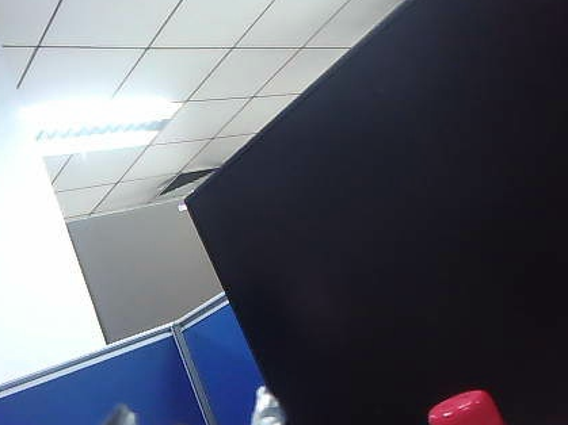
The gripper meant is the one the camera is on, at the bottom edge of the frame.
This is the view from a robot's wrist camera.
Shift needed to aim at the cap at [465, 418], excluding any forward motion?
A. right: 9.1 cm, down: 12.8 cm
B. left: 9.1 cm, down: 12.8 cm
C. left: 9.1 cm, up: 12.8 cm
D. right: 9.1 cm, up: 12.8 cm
A
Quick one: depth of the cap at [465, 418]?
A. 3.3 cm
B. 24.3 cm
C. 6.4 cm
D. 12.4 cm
B
